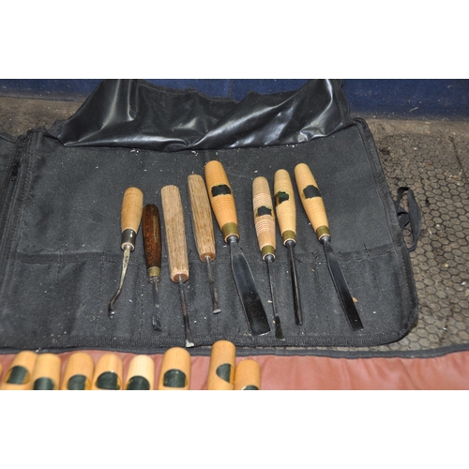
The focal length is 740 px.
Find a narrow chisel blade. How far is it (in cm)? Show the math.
Pixel: (248, 292)
Edge pixels: (232, 239), (262, 334)
Size in the image = √((262 - 232)² + (334 - 239)²) = 100 px
Physical size ≈ 13.0 cm
Distance from the camera = focal length × physical size / size in the image = 740 × 13.0 / 100 = 96.2 cm
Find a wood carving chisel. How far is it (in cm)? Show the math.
Pixel: (233, 239)
Edge pixels: (210, 162), (261, 335)
Size in the image = √((261 - 210)² + (335 - 162)²) = 180 px
Physical size ≈ 24.8 cm
Distance from the camera = focal length × physical size / size in the image = 740 × 24.8 / 180 = 102.0 cm
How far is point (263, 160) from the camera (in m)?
1.147
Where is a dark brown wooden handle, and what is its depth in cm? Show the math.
Pixel: (152, 239)
Edge pixels: (150, 204), (154, 276)
Size in the image = √((154 - 150)² + (276 - 204)²) = 72 px
Physical size ≈ 9.9 cm
Distance from the camera = focal length × physical size / size in the image = 740 × 9.9 / 72 = 101.8 cm
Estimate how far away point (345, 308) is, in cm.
96.0
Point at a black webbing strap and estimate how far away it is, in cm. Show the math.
Pixel: (409, 216)
Edge pixels: (403, 188), (415, 249)
Size in the image = √((415 - 403)² + (249 - 188)²) = 62 px
Physical size ≈ 9.1 cm
Distance from the camera = focal length × physical size / size in the image = 740 × 9.1 / 62 = 108.6 cm
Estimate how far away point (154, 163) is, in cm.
113.5
